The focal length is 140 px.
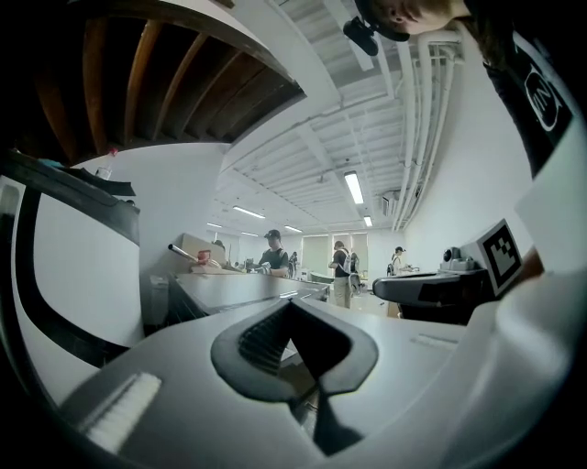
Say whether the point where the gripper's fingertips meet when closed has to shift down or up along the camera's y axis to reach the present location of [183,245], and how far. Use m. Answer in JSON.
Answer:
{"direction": "down", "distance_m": 0.077}

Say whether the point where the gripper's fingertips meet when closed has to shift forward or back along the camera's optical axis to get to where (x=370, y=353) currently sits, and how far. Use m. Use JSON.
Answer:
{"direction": "back", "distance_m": 0.064}

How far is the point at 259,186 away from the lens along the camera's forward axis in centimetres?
301.0

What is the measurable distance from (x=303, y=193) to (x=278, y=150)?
1.506m

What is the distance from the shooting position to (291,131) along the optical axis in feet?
4.414

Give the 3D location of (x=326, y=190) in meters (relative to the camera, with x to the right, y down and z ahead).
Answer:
(0.849, -1.017, 3.100)

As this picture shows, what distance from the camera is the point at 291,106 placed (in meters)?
1.059

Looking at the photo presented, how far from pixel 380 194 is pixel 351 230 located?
5.170 feet

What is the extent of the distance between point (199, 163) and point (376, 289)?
6.494 feet

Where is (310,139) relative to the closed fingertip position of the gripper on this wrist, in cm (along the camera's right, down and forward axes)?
(24.7, -126.1, 146.0)

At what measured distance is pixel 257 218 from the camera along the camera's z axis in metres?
4.473

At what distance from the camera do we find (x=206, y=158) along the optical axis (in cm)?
148.1

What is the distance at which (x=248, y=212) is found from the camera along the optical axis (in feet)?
13.214

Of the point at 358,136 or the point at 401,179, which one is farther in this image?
the point at 401,179

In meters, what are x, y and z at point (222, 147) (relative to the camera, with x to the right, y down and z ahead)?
(-0.957, -1.218, 1.646)

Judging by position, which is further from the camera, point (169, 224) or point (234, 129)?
point (234, 129)

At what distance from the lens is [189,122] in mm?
1012

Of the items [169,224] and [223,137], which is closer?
[169,224]

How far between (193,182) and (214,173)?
33.4 centimetres

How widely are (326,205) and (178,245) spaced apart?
3.640 m

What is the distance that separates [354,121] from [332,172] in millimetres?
862

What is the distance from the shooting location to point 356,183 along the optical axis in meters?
2.115

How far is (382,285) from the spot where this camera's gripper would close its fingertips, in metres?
0.101

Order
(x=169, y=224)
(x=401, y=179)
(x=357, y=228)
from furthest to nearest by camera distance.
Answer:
(x=357, y=228), (x=401, y=179), (x=169, y=224)

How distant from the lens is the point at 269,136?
1.463 meters

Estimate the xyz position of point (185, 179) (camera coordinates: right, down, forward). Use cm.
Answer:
(-118.4, -60.6, 128.9)

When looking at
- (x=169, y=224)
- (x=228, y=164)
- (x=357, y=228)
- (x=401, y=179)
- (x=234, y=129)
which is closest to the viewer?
(x=169, y=224)
